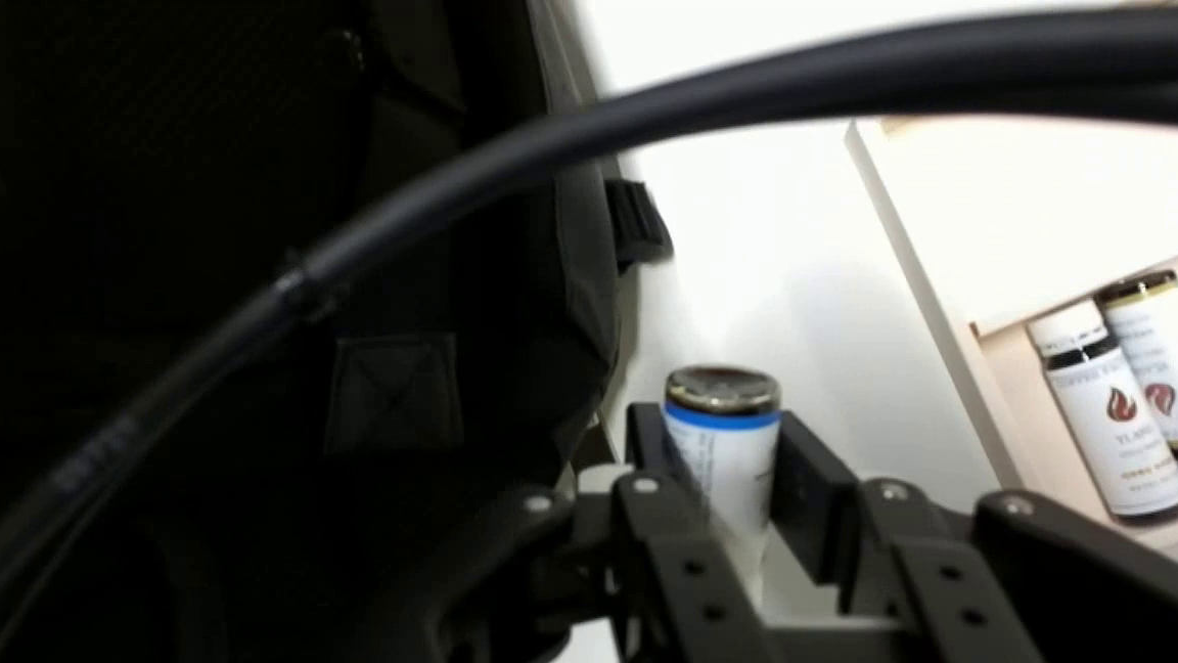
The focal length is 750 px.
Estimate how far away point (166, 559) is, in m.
0.155
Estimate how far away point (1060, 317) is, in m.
0.270
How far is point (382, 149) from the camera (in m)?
0.212
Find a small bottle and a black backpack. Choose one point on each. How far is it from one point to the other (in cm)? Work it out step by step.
Small bottle: pixel (1090, 377), depth: about 26.2 cm
Black backpack: pixel (163, 134), depth: about 16.6 cm
Gap in the image plane: about 27.6 cm
Depth gap = 26.2 - 16.6 = 9.6 cm
Distance = sqrt(gap in the image plane^2 + depth gap^2) = sqrt(27.6^2 + 9.6^2) = 29.2 cm
